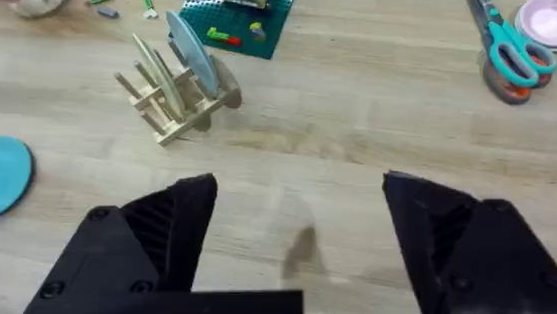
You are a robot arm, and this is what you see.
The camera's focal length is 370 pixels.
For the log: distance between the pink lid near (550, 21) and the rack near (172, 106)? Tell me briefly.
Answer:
Best guess: 0.500 m.
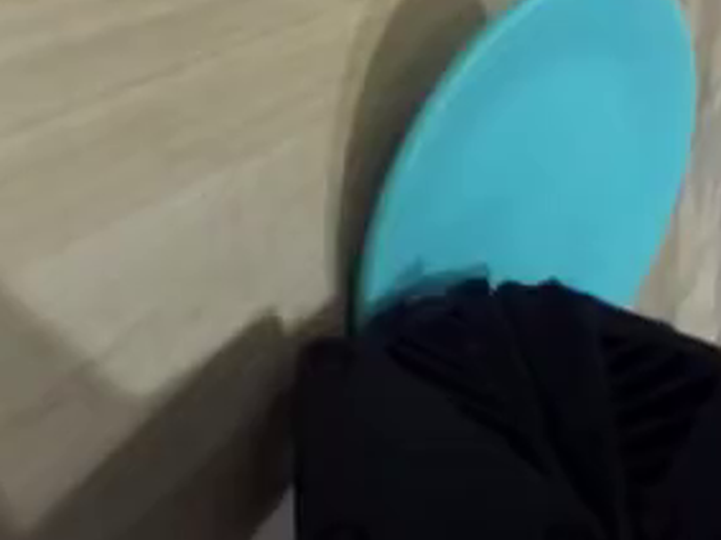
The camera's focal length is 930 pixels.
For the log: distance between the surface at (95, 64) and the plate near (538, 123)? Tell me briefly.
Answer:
Best guess: 0.109 m.
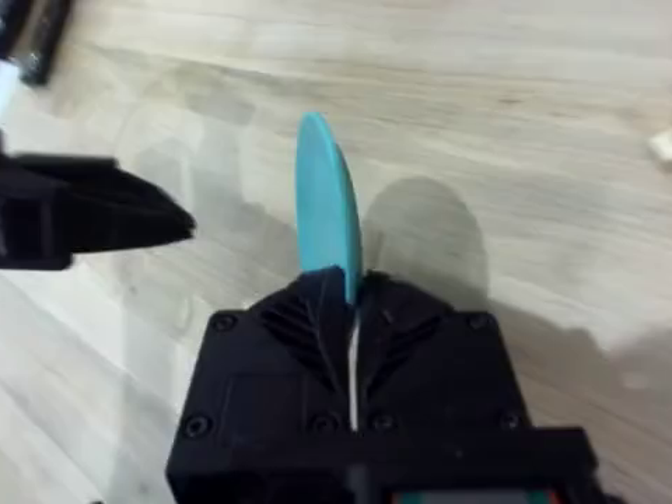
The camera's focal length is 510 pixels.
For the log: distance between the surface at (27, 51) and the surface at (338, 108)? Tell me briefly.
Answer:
Best guess: 0.456 m.
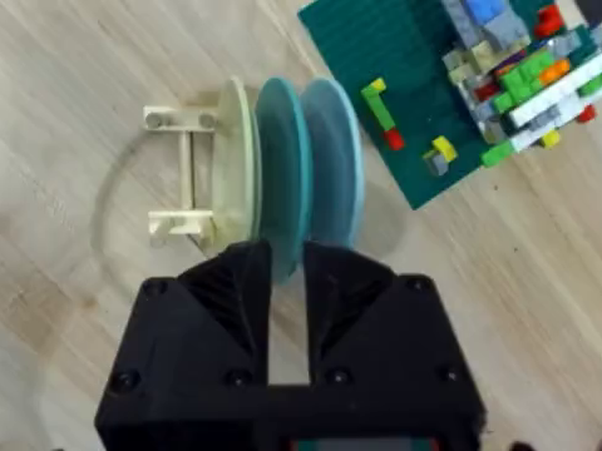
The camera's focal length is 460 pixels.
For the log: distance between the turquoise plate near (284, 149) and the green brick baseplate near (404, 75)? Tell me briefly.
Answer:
Best guess: 0.140 m.
